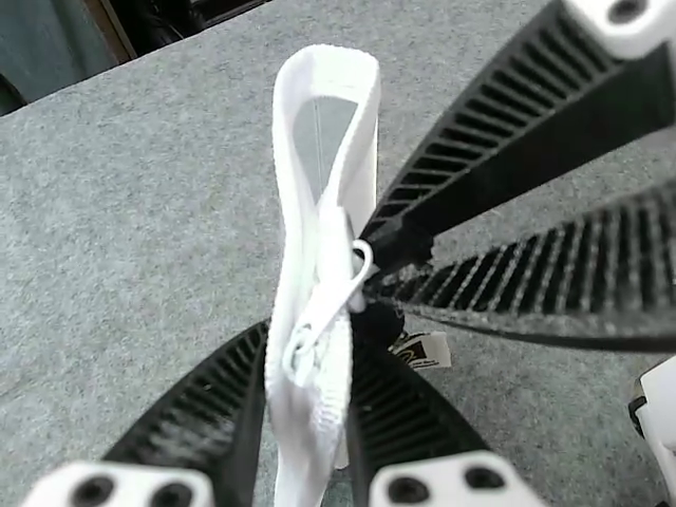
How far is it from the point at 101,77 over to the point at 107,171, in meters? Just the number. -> 0.13
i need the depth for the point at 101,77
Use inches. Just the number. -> 19
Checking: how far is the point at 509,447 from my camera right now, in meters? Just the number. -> 0.28
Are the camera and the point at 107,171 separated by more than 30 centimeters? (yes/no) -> Yes.
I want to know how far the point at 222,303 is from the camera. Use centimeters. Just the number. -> 34
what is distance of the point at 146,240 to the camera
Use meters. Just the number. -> 0.38
